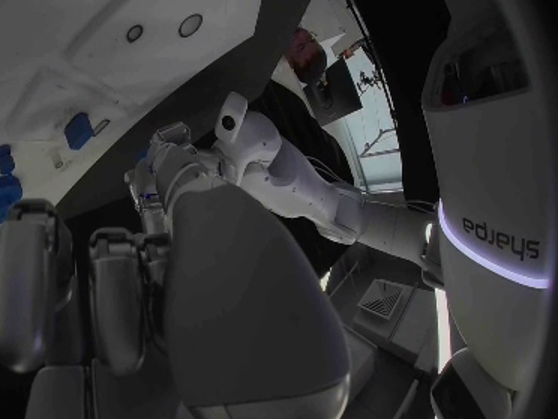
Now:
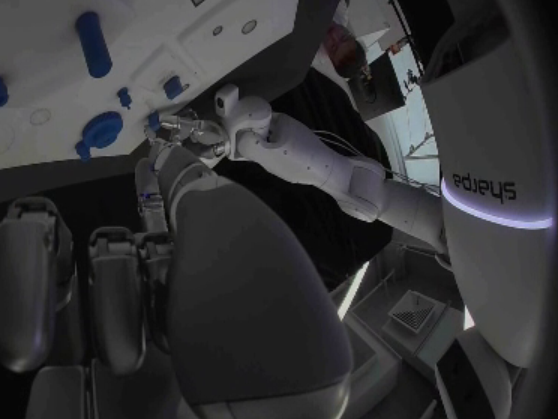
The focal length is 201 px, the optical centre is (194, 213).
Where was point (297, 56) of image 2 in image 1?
[257, 66]
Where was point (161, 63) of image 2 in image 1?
[45, 100]
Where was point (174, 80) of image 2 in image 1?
[79, 119]
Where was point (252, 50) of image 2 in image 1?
[199, 61]
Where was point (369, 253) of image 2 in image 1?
[335, 256]
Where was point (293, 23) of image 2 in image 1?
[254, 26]
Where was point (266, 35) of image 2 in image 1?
[217, 38]
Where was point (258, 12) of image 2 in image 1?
[204, 0]
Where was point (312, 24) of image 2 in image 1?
[278, 25]
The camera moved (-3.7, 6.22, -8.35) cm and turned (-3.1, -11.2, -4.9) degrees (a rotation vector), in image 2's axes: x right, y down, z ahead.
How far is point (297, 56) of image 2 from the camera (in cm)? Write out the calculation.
In image 1: (257, 66)
Lens distortion: too large to triangulate
Estimated depth ≈ 38.6 cm
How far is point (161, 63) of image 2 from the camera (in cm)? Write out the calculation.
In image 1: (45, 100)
Lens distortion: too large to triangulate
Estimated depth ≈ 21.0 cm
